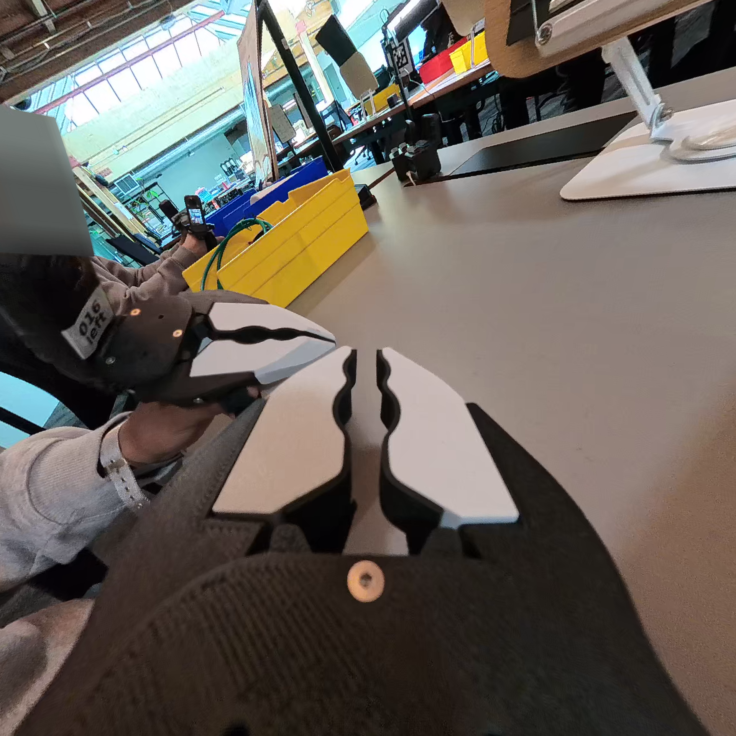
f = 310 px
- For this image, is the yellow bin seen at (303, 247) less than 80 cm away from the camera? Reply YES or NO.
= YES.
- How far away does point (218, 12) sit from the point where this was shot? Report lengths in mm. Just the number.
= 4737
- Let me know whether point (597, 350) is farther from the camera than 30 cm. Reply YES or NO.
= NO.
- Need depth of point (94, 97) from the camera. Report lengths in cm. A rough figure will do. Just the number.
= 456
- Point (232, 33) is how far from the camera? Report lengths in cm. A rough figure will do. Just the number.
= 483
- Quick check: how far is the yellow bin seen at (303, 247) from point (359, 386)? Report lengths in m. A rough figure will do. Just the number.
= 0.30
